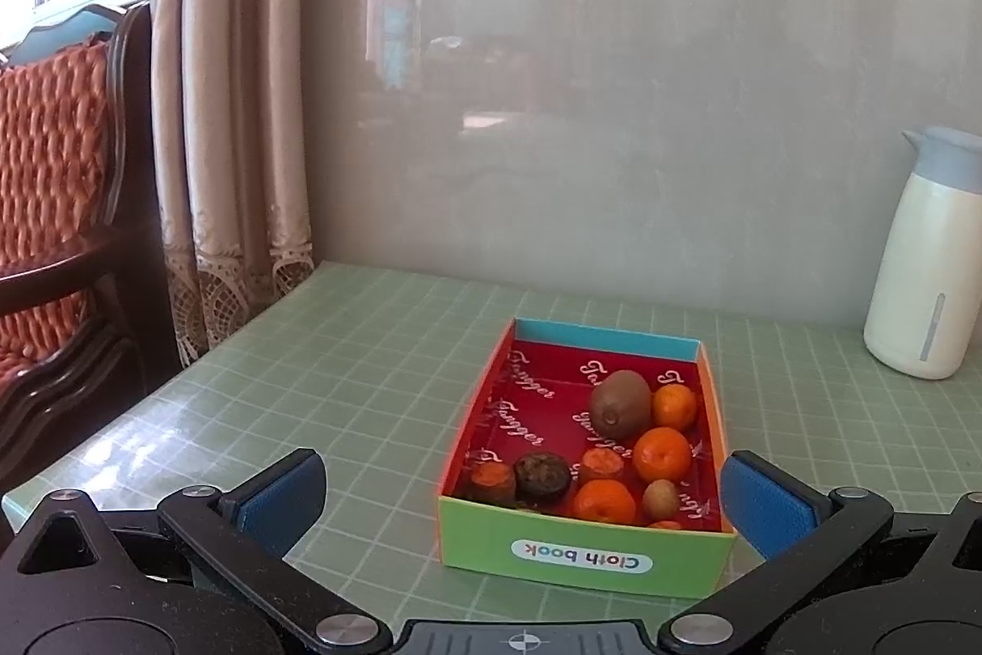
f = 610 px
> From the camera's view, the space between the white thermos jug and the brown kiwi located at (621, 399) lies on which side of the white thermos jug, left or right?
left
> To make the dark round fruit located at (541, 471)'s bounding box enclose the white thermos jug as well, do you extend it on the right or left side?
right
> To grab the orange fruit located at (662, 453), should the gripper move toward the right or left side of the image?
right
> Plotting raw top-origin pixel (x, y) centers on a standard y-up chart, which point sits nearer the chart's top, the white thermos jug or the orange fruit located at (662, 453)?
the orange fruit
